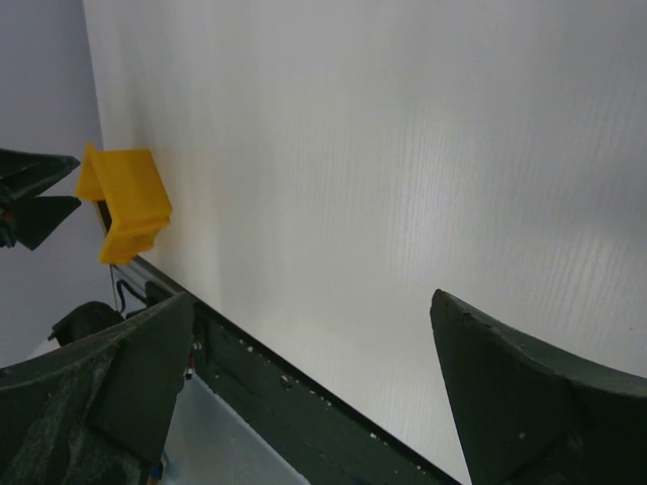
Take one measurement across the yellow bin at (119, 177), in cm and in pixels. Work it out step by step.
True size ≈ 15.1 cm
Edge pixels: (106, 150), (141, 250)
Size in the image = √((141 - 106)² + (250 - 150)²) = 106 px
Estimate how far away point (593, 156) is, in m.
0.19
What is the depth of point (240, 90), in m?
0.38
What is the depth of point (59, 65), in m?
0.67
